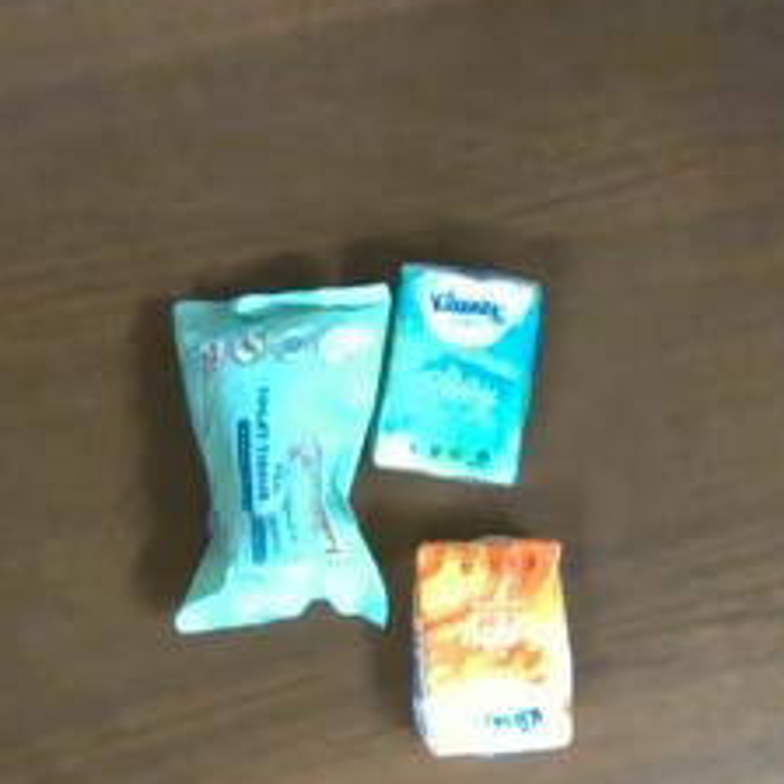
Q: is the orange packet @ (488, 582) thinner than 7.6 cm across
(Y/N)
A: Y
Q: Can you tell how far the teal box @ (463, 334) is from the camera? Report lengths in cm. Number only.
A: 41.2
Q: Looking at the teal box @ (463, 334), how wide is it? Report lengths in cm. Number only.
A: 5.0
